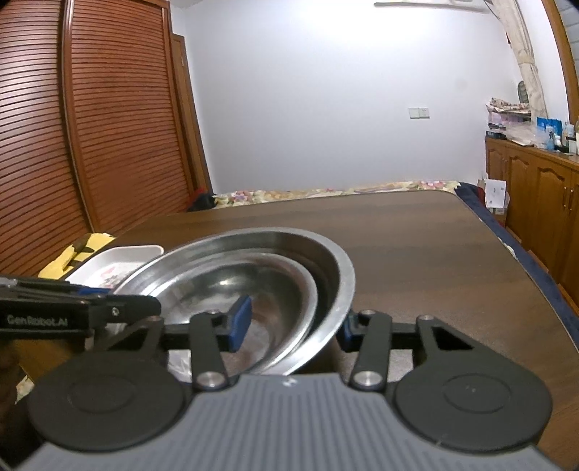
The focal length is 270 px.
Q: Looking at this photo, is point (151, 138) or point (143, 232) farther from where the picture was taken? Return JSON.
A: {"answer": "point (151, 138)"}
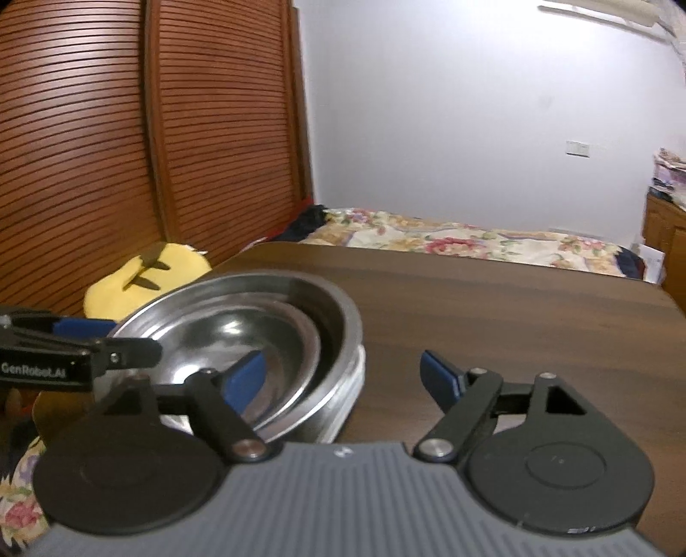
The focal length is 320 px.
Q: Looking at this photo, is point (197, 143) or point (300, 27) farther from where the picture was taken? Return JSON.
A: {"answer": "point (300, 27)"}
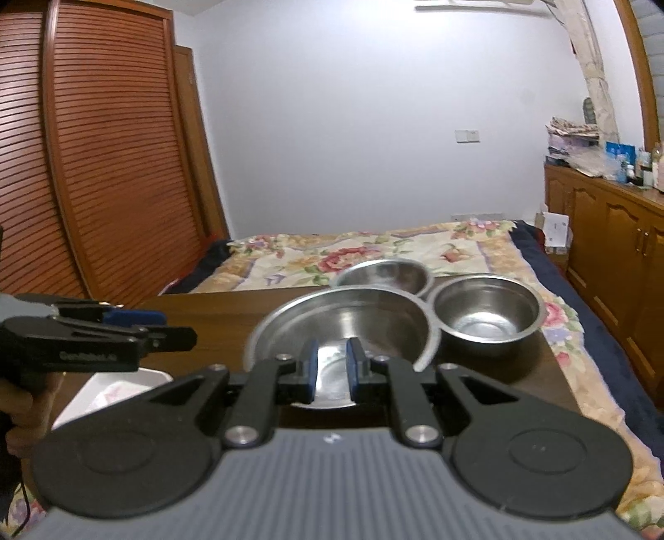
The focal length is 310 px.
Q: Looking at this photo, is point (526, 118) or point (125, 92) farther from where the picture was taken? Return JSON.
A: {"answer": "point (526, 118)"}
